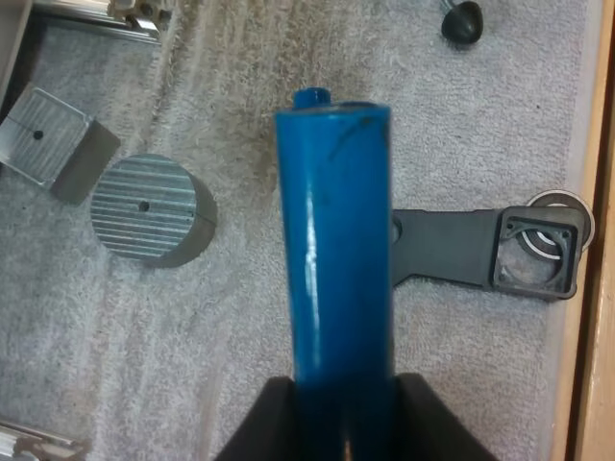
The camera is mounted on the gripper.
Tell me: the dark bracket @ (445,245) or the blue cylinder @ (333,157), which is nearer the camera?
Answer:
the blue cylinder
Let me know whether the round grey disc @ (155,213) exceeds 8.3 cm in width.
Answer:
no
